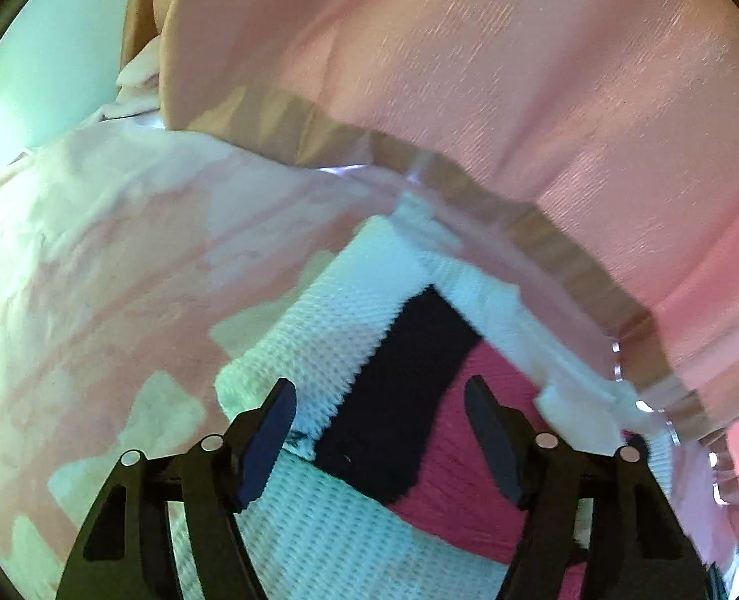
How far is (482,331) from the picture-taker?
0.736ft

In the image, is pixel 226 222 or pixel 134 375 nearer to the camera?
pixel 134 375

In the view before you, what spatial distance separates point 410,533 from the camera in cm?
12.3

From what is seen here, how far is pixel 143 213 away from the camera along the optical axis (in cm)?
18.2

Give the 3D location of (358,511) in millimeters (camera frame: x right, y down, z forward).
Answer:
(-6, 103, 124)

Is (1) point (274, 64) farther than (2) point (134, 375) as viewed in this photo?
Yes

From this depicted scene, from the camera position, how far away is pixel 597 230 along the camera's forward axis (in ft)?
0.794

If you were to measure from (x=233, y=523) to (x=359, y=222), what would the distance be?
0.248 metres

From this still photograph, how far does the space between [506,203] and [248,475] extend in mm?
303

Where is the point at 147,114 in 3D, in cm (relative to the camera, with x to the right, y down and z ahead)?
(-26.2, -21.6, 23.8)

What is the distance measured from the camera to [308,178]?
0.274m

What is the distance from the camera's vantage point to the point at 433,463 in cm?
14.7

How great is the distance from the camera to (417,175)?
0.286 metres

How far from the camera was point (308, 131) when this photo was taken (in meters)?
0.253

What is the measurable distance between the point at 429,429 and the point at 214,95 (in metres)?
0.328

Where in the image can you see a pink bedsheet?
(105, 275)

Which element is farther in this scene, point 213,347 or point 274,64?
point 274,64

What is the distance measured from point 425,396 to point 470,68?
0.234m

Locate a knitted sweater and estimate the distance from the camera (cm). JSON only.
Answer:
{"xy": [330, 539], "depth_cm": 11.0}
